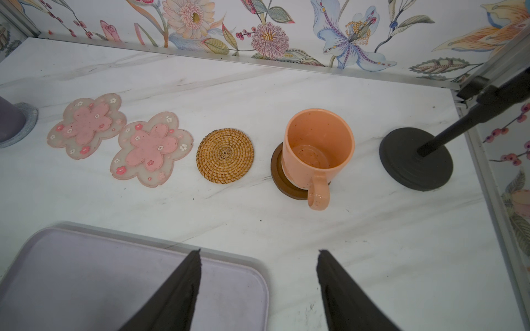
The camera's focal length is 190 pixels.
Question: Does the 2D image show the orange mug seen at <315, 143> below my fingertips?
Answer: No.

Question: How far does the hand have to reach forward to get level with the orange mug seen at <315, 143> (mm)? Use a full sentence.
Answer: The along-axis distance from the fingertips to the orange mug seen at <315, 143> works out to 232 mm.

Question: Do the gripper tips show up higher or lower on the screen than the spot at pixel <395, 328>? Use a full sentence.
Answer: The gripper tips are higher in the 2D image.

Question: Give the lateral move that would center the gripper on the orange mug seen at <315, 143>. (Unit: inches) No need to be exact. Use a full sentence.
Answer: Laterally, the orange mug seen at <315, 143> lies away from the gripper tips by 4 in right.

